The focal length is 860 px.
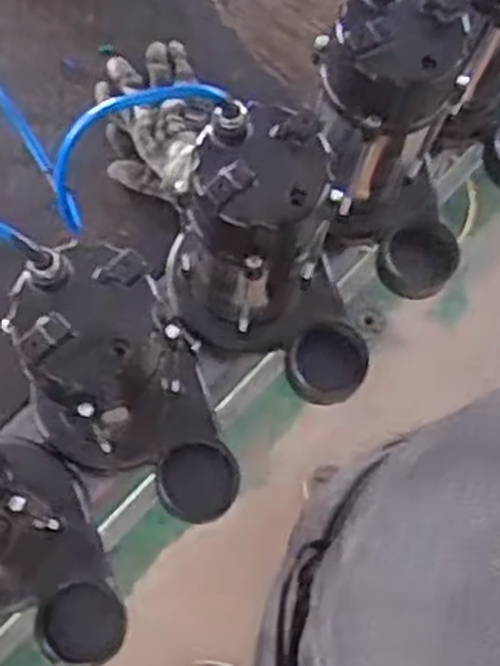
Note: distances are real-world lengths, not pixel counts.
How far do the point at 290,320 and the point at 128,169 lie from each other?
207 mm

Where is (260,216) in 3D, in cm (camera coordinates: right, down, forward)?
(0.6, -7.3, 53.5)

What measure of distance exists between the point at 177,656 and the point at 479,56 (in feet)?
3.427

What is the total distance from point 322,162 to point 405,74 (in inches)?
3.57

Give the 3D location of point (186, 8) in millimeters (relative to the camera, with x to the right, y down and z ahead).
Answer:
(-63, -325, 855)

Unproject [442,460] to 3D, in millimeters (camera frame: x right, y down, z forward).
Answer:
(95, 63, 437)

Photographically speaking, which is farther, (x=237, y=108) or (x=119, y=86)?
(x=119, y=86)

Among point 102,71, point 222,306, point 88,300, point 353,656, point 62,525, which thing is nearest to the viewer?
point 353,656

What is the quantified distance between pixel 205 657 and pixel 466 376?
0.699 m

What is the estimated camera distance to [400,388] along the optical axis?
1.637m

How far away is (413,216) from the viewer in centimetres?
74.5

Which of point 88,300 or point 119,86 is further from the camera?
point 119,86

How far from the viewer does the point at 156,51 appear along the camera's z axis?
0.818 metres

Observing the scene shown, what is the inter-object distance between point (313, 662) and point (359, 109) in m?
0.363

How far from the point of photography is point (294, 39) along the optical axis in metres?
0.860

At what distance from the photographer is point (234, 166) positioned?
533 millimetres

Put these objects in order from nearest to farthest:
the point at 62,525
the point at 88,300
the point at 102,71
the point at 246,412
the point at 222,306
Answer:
the point at 88,300
the point at 62,525
the point at 222,306
the point at 102,71
the point at 246,412

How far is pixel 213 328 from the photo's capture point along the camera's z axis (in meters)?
0.727

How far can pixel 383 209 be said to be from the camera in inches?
29.97

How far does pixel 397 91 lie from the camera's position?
589mm

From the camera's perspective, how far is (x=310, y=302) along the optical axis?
728 mm

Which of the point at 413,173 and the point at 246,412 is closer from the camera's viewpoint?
the point at 413,173

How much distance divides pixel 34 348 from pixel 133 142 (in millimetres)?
336
